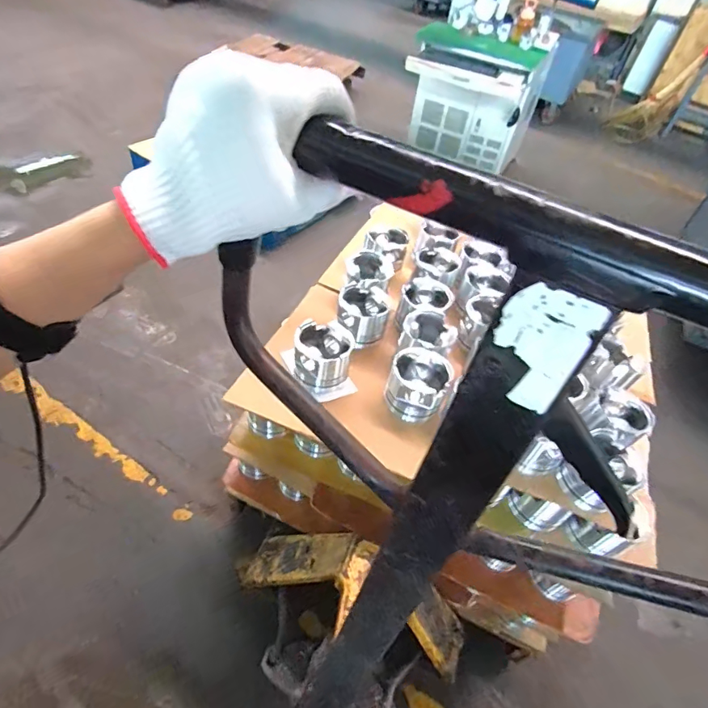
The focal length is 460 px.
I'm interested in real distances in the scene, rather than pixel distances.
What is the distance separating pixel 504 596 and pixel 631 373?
22.31 inches

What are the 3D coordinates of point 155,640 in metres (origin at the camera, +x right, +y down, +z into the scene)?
(-0.499, 0.721, 1.150)

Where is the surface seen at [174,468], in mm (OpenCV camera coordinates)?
(-562, 358, 1430)

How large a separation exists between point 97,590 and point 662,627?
5.107 feet

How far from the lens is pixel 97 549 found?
1273 mm

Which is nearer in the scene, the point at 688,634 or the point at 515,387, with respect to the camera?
the point at 515,387

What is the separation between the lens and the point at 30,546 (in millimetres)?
1249

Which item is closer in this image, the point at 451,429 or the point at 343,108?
the point at 343,108

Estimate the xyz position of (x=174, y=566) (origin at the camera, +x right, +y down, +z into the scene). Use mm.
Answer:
(-496, 587, 1260)

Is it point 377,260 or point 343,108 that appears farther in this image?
point 377,260

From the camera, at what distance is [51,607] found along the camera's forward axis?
1.163m

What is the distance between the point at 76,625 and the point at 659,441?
7.731ft

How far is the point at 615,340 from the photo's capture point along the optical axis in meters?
1.013

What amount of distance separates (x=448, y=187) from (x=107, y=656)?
1375 mm

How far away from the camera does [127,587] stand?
1.215 metres

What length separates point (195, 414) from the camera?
1.645 metres

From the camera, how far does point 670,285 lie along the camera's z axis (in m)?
0.190

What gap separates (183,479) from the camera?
1.411m

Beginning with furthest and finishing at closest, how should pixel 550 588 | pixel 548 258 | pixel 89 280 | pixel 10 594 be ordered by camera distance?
pixel 10 594
pixel 550 588
pixel 89 280
pixel 548 258

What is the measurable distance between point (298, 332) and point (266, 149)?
2.163ft

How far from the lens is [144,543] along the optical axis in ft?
4.253

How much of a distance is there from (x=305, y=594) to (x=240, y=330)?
3.488ft

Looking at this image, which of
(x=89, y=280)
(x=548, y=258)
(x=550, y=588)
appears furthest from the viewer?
(x=550, y=588)
